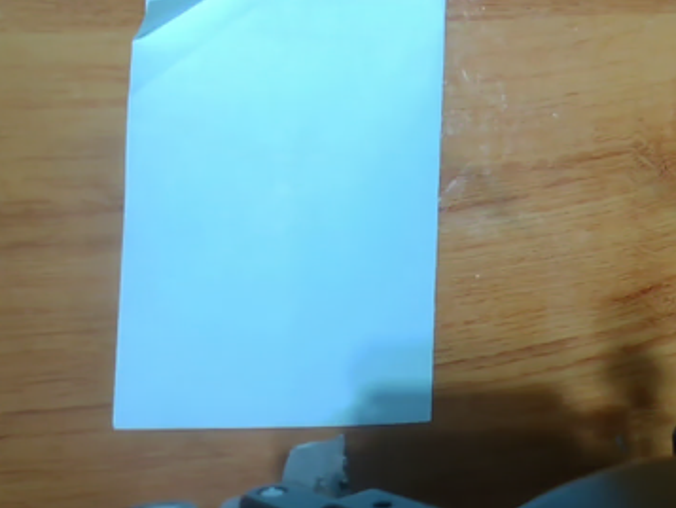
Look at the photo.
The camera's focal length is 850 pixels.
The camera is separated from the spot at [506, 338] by 42.4 cm.
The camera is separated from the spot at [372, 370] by 42.4 cm.
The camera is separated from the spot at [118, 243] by 42.8 cm.
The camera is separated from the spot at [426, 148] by 42.2 cm.
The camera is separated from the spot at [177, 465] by 42.8 cm.
